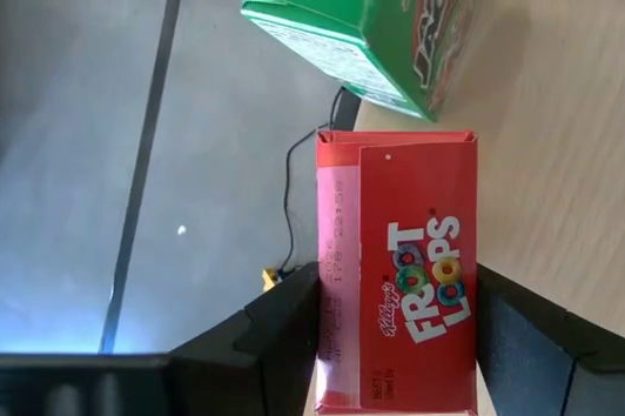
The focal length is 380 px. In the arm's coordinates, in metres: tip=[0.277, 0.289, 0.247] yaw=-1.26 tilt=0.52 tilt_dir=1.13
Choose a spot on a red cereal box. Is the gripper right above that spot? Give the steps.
Red cereal box: at (396, 270)
Spot straight below the gripper: (398, 281)
Offset right in the picture ≈ 0.008 m
Offset up in the picture ≈ 0.007 m
Picture right, in the arm's axes = (cos(yaw), sin(yaw)) = (cos(-1.26), sin(-1.26)) = (0.306, -0.952)
Picture up, in the arm's axes = (-sin(yaw), cos(yaw)) = (0.952, 0.306)
Move = offset right * picture right + offset up * picture up = 0.008 * (0.306, -0.952) + 0.007 * (0.952, 0.306) = (0.009, -0.005) m
Goal = tip + move = (0.277, 0.289) + (0.009, -0.005) = (0.286, 0.284) m
Length of the move = sqrt(0.009^2 + (-0.005)^2) = 0.010 m
Lined up (within 0.02 m)? 0.010 < 0.02, so yes
